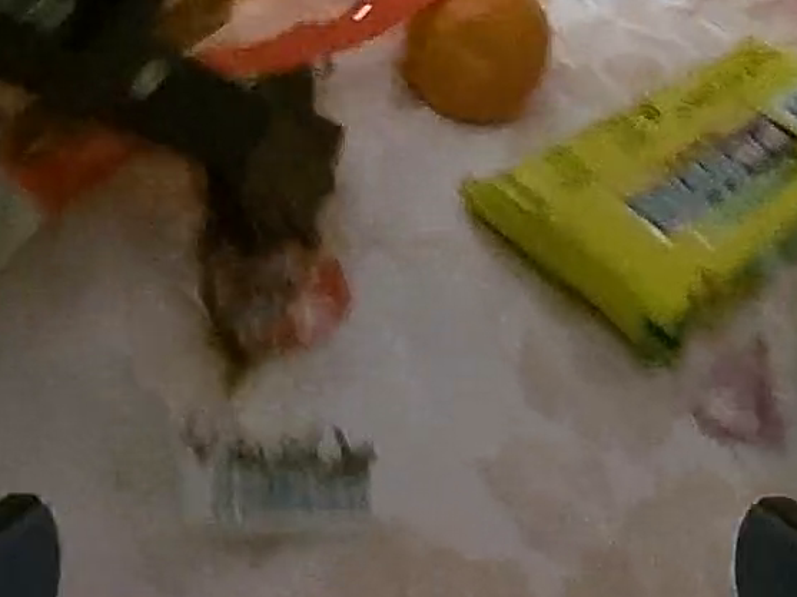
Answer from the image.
Euclidean distance the small printed scrap located at <285, 486> to the yellow snack packet located at <658, 215> (inches)	3.6
the small printed scrap located at <285, 486> length (inches)	1.3
farther from camera (the yellow snack packet vs the small printed scrap located at <285, 486>)	yellow snack packet
